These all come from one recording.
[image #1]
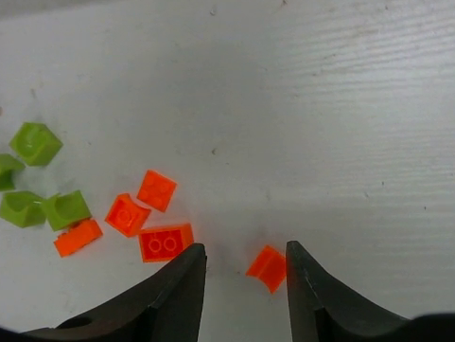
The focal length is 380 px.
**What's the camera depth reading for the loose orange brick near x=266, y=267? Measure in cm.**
Around 17.9 centimeters.

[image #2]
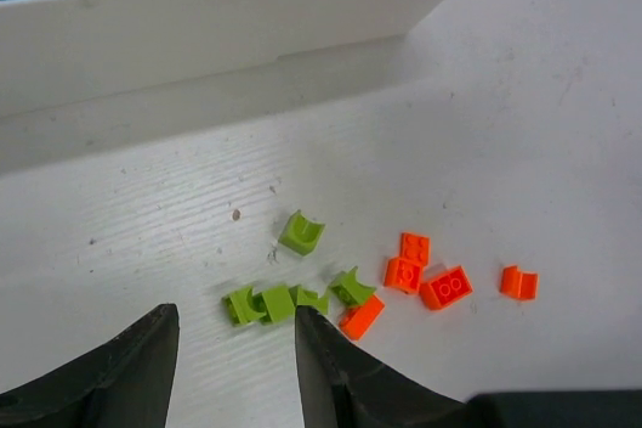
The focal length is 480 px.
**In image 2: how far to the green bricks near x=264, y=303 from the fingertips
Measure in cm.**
Around 6.9 centimeters.

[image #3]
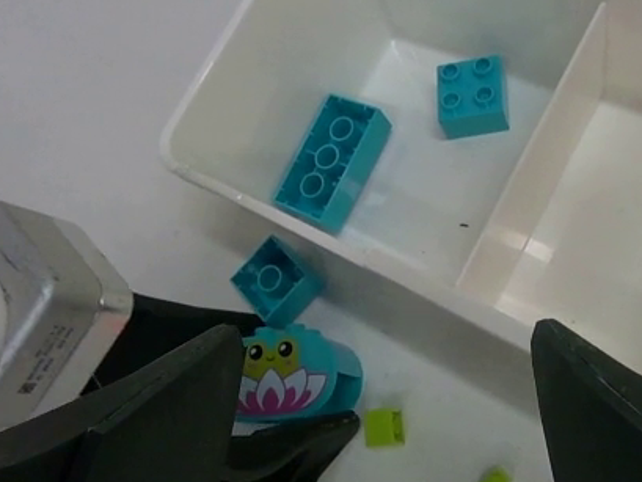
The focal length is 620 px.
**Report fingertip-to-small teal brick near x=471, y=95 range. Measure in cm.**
Around 17.5 centimeters.

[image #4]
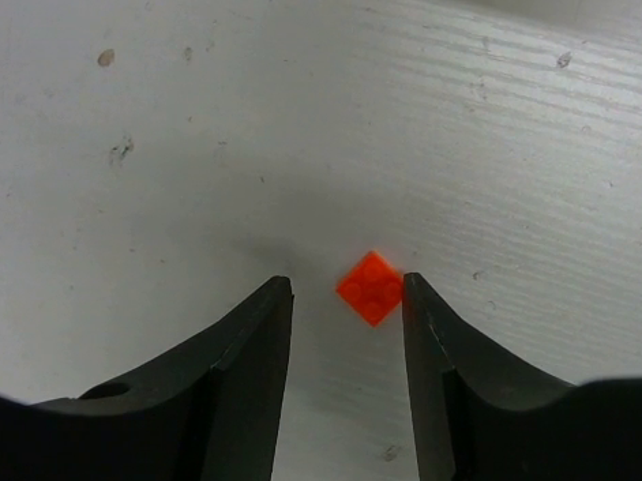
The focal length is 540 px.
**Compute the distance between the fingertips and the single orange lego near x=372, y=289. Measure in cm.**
Around 0.9 centimeters.

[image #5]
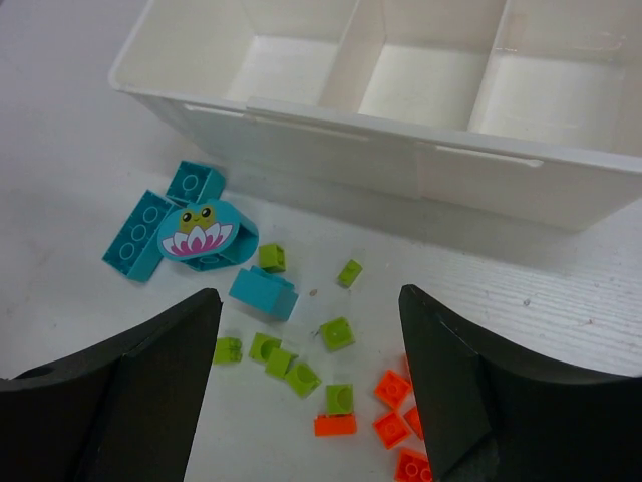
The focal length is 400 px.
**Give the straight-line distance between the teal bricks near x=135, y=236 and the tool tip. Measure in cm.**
Around 19.9 centimeters.

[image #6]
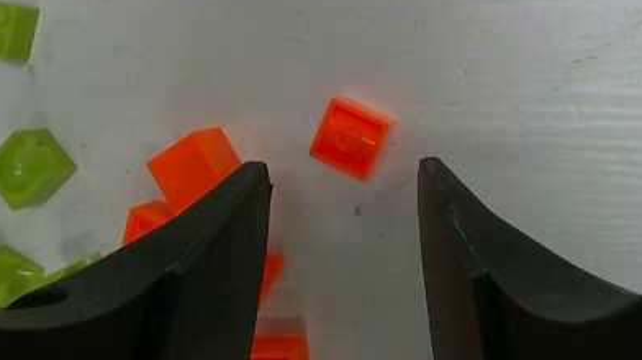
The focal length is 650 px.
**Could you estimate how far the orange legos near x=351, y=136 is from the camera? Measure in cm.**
Around 15.9 centimeters.

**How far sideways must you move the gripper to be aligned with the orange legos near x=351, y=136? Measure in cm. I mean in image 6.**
Right by 0.2 centimeters.

